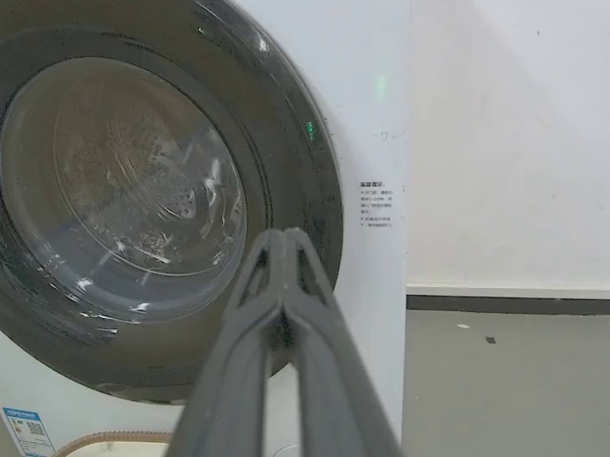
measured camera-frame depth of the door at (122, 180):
487 mm.
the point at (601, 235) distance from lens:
896 mm.
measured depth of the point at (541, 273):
951 mm.
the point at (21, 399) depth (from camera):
605 mm.
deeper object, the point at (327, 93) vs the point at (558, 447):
The point at (558, 447).
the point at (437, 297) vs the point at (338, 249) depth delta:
628 mm.
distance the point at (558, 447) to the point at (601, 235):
447 mm.
